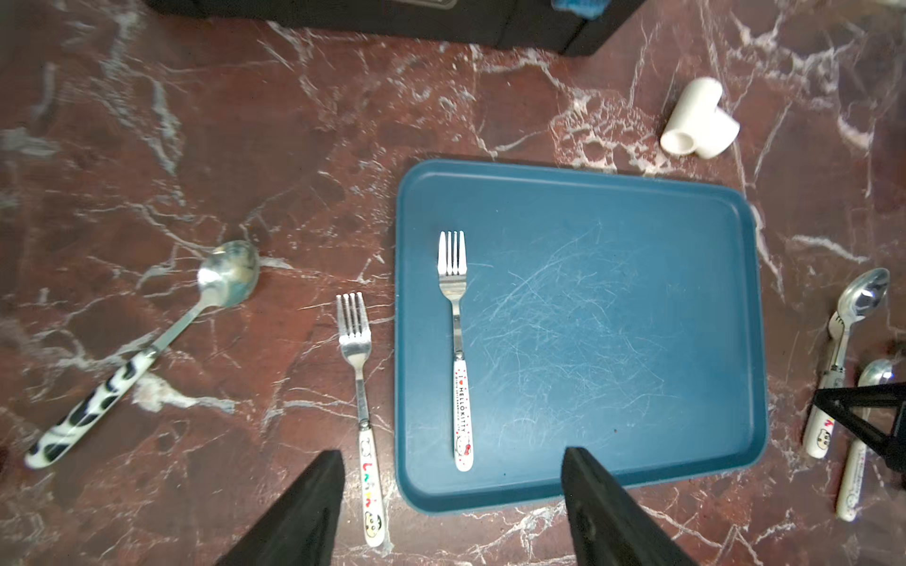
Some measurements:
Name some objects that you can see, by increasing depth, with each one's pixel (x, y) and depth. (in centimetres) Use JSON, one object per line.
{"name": "silver spoon", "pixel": [227, 277], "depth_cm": 21.5}
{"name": "fork with white handle", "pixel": [355, 336], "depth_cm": 25.3}
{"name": "fork with white handle", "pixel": [452, 263], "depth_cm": 26.5}
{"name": "blue tray", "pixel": [618, 318], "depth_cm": 30.2}
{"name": "white plastic pipe fitting", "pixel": [696, 124], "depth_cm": 30.8}

